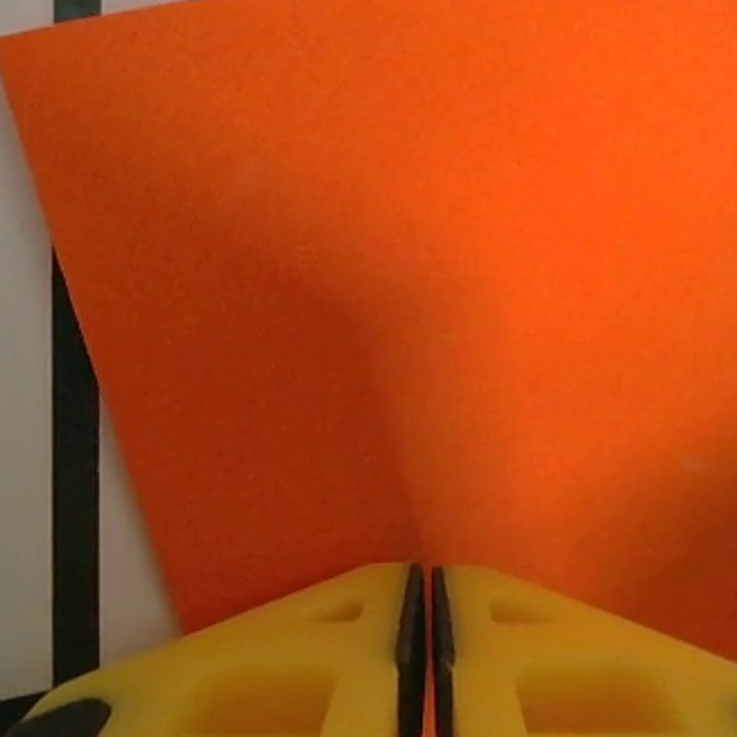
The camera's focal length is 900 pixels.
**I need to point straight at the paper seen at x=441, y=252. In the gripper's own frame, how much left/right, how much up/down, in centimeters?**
right 0.1 and up 3.2

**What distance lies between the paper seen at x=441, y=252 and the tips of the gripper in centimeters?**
3.7

